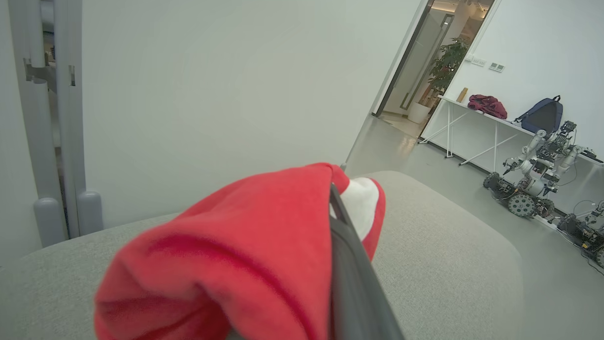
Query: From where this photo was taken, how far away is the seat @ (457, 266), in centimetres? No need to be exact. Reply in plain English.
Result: Looking through the camera, the seat @ (457, 266) is about 50 centimetres away.
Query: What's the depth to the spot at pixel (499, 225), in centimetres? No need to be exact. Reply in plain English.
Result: Measured from the camera, the spot at pixel (499, 225) is 191 centimetres away.
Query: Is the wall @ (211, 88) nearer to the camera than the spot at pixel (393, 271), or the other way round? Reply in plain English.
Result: Of the spot at pixel (393, 271) and the wall @ (211, 88), the shallower in depth is the spot at pixel (393, 271).
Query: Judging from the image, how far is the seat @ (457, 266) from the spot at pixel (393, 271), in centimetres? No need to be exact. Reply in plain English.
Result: Going straight from the seat @ (457, 266) to the spot at pixel (393, 271) covers 20 centimetres.
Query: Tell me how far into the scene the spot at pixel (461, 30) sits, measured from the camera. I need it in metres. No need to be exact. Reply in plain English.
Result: The z-distance from the camera to the spot at pixel (461, 30) is 3.66 metres.
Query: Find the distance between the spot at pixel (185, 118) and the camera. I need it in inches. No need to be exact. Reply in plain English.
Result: The spot at pixel (185, 118) is at a depth of 22 inches.
